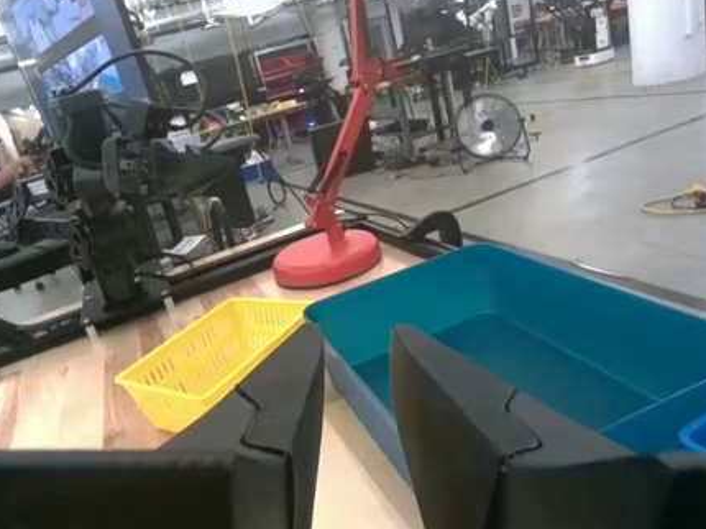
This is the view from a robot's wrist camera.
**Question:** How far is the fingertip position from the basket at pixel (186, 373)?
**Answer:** Looks like 0.417 meters.

